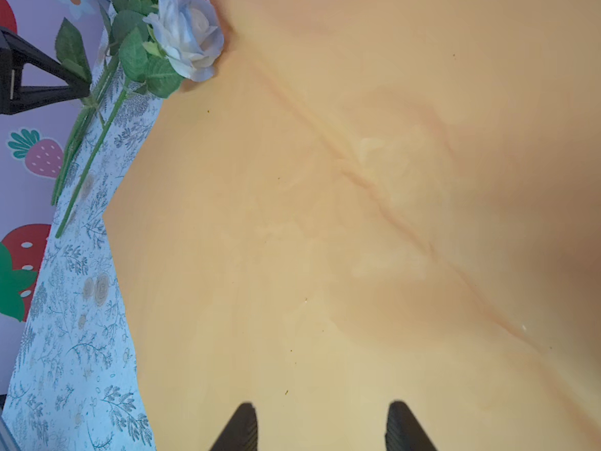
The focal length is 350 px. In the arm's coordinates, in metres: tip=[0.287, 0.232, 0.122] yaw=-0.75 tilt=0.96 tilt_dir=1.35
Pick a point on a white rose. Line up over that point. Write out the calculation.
White rose: pixel (186, 26)
Going straight down, the gripper lands at: (441, 388)
Offset right in the image ~ -0.195 m
Offset up in the image ~ 0.298 m
Image right, in the arm's axes = (cos(yaw), sin(yaw)) = (cos(-0.75), sin(-0.75)) = (0.732, -0.682)
Image up, in the arm's axes = (-sin(yaw), cos(yaw)) = (0.682, 0.732)
Move = offset right * image right + offset up * image up = -0.195 * (0.732, -0.682) + 0.298 * (0.682, 0.732) = (0.060, 0.351) m
New position = tip + move = (0.287, 0.232) + (0.060, 0.351) = (0.347, 0.583) m
Length of the move = sqrt(0.060**2 + 0.351**2) = 0.356 m
Lined up before moving (within 0.02 m)? 0.356 >= 0.02, so no
